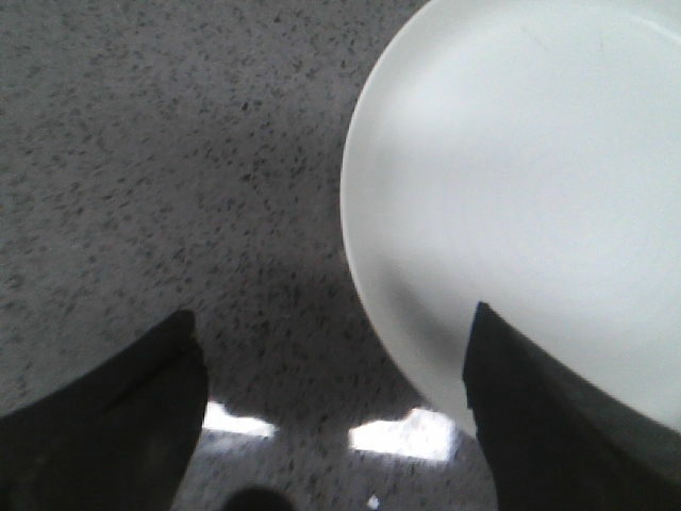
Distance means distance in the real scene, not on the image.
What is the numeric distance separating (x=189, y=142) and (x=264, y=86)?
1.46 inches

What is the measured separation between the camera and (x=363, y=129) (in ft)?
0.622

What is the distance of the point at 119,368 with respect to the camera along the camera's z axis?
0.086 m

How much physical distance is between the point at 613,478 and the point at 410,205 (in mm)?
143

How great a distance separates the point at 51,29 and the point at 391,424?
0.672 ft

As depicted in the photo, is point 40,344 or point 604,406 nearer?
point 604,406

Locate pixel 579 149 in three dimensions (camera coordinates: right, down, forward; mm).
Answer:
(95, -33, 210)

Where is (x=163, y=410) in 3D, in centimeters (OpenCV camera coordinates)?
(-3.1, 3.1, 9.0)

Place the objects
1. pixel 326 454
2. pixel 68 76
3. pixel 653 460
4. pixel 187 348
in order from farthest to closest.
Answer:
1. pixel 68 76
2. pixel 326 454
3. pixel 187 348
4. pixel 653 460

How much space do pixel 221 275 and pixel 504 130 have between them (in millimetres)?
125

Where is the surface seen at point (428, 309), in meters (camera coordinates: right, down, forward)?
(0.033, 0.029, 0.198)

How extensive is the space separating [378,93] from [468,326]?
9.3 cm

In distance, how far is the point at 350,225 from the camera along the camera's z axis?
0.183 m

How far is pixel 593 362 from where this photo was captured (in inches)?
7.71

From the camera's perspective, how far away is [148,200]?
0.202 metres

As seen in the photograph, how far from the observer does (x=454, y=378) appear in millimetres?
183

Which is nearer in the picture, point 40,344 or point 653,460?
point 653,460

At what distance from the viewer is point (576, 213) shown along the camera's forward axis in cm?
20.5

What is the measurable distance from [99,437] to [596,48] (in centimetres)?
22.3

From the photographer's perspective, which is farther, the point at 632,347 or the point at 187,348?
the point at 632,347

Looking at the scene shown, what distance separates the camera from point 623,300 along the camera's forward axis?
0.201 meters

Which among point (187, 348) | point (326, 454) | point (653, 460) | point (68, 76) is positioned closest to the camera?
point (653, 460)

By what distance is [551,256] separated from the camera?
0.664 feet
